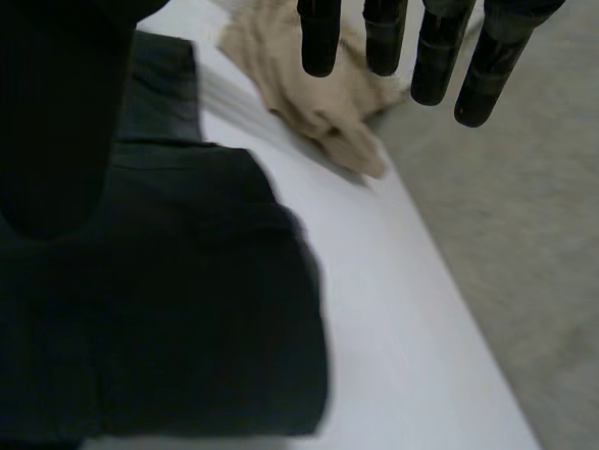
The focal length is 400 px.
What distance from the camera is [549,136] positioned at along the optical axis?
632mm

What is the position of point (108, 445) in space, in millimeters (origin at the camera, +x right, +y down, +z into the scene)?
(-85, 98, 181)

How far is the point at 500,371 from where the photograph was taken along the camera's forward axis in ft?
1.90

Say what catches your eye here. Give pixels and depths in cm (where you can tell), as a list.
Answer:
- beige garment [309, 87]: 49.1 cm
- dark cloth [154, 310]

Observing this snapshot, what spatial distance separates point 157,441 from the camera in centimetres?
19.6

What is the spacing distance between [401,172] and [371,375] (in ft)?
1.85

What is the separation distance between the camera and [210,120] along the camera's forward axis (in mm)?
419

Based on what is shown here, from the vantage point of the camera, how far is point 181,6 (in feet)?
1.79

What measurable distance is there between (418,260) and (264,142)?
0.992ft

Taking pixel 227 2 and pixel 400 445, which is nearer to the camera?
pixel 400 445

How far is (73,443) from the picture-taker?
0.17m

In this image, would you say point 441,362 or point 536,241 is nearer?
point 441,362

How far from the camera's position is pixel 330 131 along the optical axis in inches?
20.61

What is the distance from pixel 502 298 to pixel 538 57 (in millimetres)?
428

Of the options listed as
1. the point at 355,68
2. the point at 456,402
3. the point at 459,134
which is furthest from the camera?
the point at 459,134

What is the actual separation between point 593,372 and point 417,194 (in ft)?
1.32

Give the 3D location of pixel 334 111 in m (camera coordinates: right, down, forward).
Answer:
(0.044, -0.142, 0.500)

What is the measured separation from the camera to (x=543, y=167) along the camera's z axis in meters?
0.62
